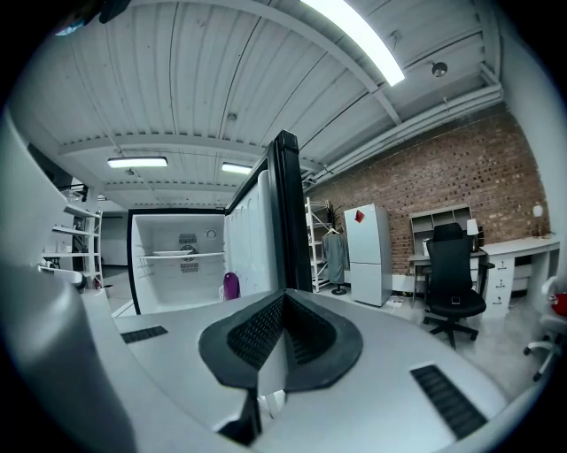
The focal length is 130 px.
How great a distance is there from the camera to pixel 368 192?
2228mm

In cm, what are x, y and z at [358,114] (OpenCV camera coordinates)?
(110.2, -169.5, 154.5)

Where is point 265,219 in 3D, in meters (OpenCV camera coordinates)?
(-0.027, -0.007, 0.173)

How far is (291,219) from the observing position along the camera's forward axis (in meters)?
0.147

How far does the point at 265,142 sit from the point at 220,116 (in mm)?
908

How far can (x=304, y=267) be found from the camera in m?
0.146

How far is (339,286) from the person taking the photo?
93.65 inches

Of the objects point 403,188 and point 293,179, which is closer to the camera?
point 293,179

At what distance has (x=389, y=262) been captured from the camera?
174.7 cm

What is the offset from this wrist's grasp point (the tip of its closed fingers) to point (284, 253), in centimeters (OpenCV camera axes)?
(0.6, -2.2, 3.8)

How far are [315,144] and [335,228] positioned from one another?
1675 mm

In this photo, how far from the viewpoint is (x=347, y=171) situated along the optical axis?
8.521 ft

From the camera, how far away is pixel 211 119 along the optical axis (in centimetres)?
147.9

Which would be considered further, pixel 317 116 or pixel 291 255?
pixel 317 116

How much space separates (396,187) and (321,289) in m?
2.394

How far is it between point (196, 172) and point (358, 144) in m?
3.632

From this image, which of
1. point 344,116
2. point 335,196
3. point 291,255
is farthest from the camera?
point 335,196

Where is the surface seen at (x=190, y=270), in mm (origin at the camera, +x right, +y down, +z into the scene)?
(-485, 227, 574)

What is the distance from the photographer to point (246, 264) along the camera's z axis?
309mm

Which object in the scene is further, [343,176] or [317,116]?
[343,176]

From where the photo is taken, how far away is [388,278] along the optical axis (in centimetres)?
169.5

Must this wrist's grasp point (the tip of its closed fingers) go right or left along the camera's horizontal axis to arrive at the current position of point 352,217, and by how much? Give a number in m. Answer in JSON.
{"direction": "right", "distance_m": 1.017}

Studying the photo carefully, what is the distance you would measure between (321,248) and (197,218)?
273.4cm

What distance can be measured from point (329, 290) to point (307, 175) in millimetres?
2631

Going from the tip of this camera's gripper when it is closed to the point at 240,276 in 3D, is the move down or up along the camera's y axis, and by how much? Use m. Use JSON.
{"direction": "down", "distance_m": 0.094}

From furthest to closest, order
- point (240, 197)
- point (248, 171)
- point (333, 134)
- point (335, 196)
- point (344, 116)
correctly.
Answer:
point (335, 196), point (248, 171), point (333, 134), point (344, 116), point (240, 197)

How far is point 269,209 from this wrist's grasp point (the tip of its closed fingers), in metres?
0.101
